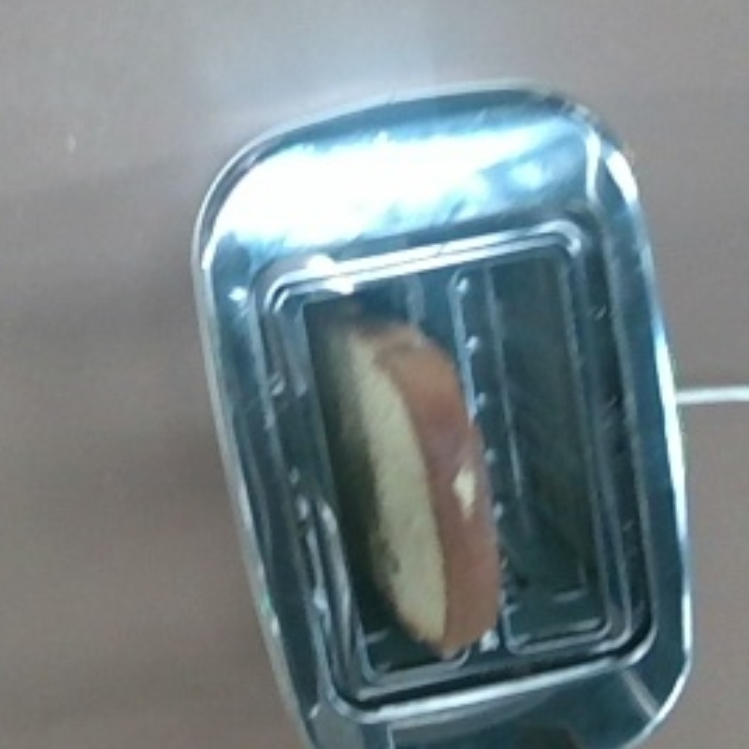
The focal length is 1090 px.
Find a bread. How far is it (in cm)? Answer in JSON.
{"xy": [419, 475], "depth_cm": 33.0}
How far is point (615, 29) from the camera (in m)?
0.528
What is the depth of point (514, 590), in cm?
43.1
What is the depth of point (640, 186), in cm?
54.3
